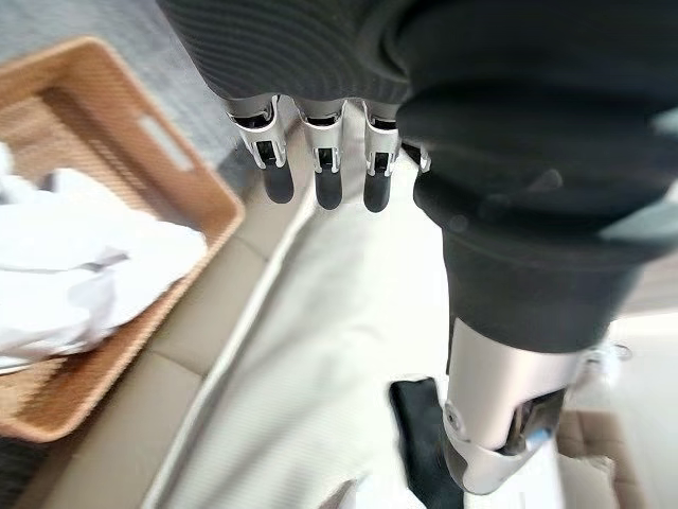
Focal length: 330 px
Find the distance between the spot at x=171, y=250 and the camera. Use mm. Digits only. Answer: 427
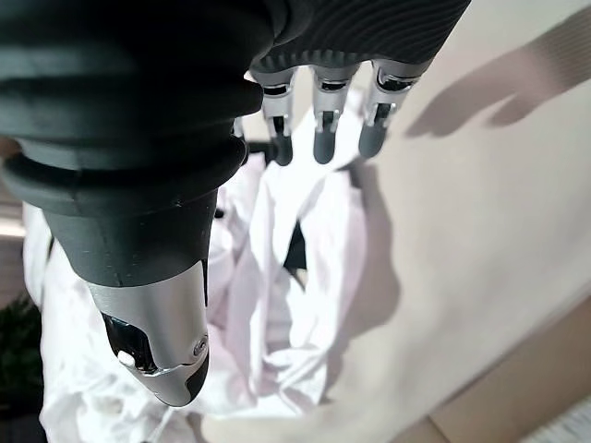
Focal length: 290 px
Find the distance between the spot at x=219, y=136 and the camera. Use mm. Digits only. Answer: 61
